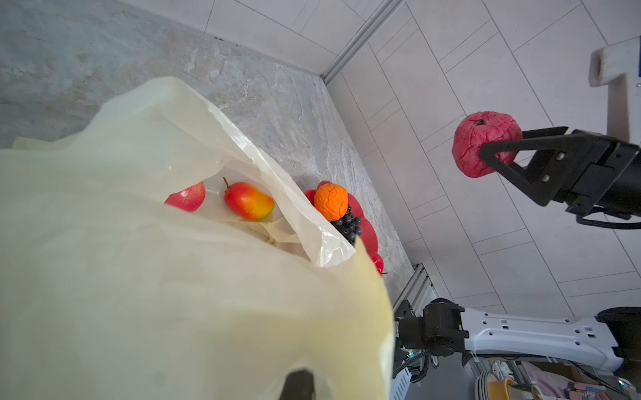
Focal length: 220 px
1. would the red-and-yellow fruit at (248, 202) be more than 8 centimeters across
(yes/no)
no
